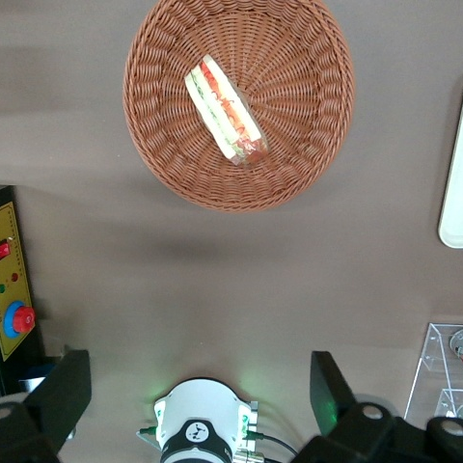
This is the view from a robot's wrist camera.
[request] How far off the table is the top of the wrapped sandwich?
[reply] approximately 129 millimetres
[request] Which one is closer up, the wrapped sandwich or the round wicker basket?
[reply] the wrapped sandwich
